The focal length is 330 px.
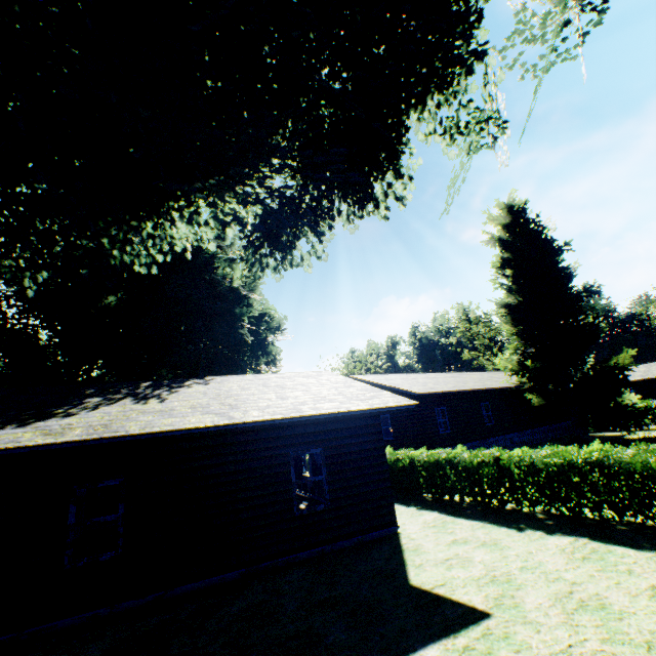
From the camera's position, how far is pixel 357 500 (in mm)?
9547

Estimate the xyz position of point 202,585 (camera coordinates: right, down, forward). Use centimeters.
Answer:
(-287, 590, 751)

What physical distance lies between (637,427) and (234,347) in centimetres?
3444

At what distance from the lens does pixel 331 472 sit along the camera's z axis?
953 centimetres

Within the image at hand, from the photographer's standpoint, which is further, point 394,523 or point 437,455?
point 437,455

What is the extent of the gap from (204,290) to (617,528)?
22897 mm

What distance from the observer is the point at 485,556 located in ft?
24.5

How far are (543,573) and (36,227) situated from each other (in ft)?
51.5

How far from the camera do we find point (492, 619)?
5.21 m

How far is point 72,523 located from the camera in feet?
23.3

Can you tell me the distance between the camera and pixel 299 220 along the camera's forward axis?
656 centimetres

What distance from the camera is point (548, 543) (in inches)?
303

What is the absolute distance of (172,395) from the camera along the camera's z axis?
1049cm

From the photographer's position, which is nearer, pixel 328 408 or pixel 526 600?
pixel 526 600

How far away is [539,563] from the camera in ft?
22.4

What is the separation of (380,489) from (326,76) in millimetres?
10306

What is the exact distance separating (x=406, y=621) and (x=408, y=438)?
15337 mm

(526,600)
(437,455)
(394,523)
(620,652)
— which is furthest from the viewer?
(437,455)

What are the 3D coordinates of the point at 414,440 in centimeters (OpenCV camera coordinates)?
(523, 677, 1980)

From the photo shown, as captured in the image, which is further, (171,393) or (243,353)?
(243,353)

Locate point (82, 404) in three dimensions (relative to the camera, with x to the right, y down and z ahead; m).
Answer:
(-6.91, 2.15, 9.23)

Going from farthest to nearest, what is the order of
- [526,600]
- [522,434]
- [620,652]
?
[522,434]
[526,600]
[620,652]

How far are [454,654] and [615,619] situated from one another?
8.25 ft
